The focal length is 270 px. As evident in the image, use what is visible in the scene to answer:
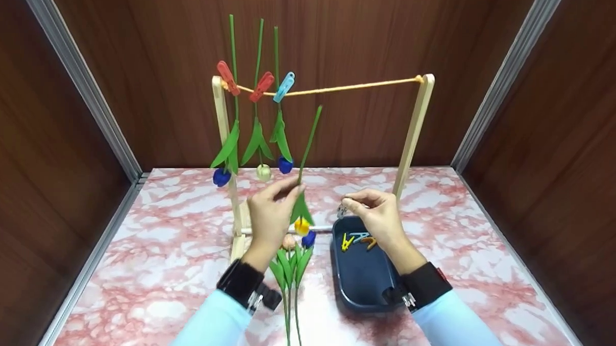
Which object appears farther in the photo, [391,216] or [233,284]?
[391,216]

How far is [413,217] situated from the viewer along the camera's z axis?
0.834 m

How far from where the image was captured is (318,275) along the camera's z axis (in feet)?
2.228

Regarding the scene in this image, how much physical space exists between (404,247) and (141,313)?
0.585 meters

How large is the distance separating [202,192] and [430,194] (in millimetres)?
758

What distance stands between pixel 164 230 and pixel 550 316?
0.997 metres

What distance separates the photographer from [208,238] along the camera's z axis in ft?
2.456

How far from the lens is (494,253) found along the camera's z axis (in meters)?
0.746

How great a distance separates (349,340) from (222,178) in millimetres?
437

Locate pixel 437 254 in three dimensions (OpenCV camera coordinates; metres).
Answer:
(0.356, 0.223, 0.738)

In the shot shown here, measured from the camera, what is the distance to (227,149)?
0.515 m

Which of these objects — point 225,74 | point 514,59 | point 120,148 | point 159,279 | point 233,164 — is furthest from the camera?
point 120,148

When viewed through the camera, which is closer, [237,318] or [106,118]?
[237,318]

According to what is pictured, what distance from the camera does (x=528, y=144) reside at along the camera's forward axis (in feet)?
2.478

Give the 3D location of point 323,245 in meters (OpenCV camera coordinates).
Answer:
(0.044, 0.201, 0.741)

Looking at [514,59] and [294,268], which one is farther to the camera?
[514,59]

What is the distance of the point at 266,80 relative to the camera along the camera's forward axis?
0.460 m

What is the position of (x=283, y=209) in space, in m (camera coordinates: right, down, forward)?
(-0.042, 0.063, 0.458)

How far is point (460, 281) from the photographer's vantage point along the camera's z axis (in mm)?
680

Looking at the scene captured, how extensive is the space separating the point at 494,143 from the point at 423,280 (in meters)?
0.679

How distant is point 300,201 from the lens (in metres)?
0.533

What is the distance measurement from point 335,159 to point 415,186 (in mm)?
296

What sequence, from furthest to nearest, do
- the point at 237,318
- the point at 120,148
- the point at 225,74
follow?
the point at 120,148
the point at 225,74
the point at 237,318
